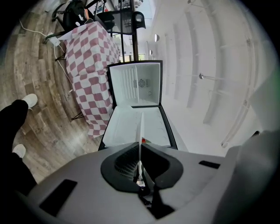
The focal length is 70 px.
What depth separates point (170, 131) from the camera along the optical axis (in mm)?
384

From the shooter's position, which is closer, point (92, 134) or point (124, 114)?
point (124, 114)

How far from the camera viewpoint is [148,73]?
0.67 meters

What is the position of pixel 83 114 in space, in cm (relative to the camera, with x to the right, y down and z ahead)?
(-59.2, 3.9, 57.5)

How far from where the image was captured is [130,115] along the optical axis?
20.69 inches

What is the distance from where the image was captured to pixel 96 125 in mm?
650

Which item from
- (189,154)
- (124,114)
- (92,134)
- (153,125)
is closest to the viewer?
(189,154)

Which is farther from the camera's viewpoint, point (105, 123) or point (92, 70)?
point (105, 123)

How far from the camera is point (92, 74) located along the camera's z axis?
39.6cm

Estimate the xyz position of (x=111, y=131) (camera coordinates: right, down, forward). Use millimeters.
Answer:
(-180, 126, 388)

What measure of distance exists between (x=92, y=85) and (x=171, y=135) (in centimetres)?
66.8

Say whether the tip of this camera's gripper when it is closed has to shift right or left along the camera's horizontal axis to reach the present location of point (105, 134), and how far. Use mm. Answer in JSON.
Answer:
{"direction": "left", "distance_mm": 210}

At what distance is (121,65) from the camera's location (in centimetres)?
46.0

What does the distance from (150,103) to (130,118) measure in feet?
0.89

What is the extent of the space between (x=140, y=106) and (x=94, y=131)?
592mm

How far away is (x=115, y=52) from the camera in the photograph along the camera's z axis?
0.65 m

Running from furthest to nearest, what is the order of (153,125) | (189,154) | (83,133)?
(83,133), (153,125), (189,154)

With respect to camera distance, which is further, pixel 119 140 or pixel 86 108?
pixel 86 108

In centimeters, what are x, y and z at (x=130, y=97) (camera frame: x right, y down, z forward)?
(-11.5, -17.1, 80.1)

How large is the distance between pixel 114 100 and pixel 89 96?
225mm

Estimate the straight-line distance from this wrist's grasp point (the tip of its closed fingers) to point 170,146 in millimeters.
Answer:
294

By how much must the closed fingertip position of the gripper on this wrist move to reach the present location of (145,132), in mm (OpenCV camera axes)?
(30, 84, 296)

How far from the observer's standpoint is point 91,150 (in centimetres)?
104.6

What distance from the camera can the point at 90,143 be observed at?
106.0 centimetres

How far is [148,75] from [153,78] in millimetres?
59

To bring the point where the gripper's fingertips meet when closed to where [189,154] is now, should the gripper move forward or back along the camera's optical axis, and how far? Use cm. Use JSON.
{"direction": "back", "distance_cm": 5.3}

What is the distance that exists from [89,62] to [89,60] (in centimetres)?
1.2
